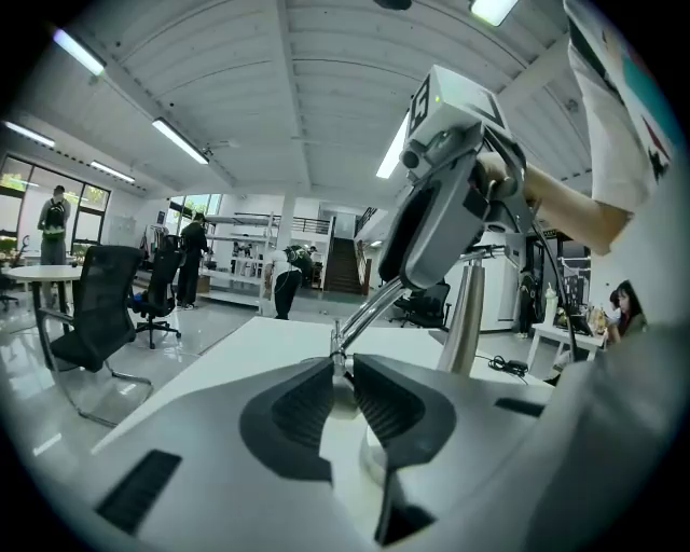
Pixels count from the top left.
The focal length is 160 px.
What depth does the camera see the point at (383,197) at? -> I'd say 11.2 feet.
Please report the distance between the lens and the point at (302,176). -> Looks like 8.5 feet.
From the point at (207,177), how far is the point at (392,264)? -> Just about 13.4 feet.
Between the point at (219,150) and the point at (302,176), what's the distance? -> Somewhere around 4.9 feet.
Depth estimate for the point at (390,194), please. -> Maybe 10.9 feet.
How far apart are the point at (383,197) and the point at (390,194) in real space, point to point? -> I'd say 0.6 feet.
